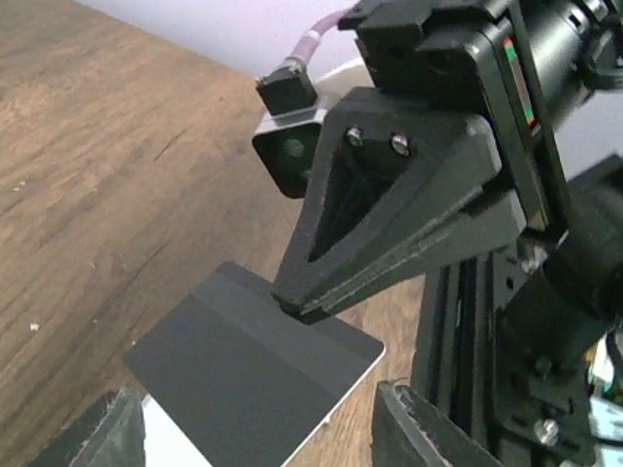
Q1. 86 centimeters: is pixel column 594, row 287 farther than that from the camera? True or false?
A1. false

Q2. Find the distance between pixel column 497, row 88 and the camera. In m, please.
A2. 0.170 meters

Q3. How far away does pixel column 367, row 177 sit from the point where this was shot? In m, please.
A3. 0.211 meters

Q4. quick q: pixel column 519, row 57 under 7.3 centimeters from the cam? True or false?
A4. false

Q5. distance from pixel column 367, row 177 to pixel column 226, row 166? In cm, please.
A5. 32.1 centimeters

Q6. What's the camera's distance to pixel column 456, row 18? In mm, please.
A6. 171 millimeters

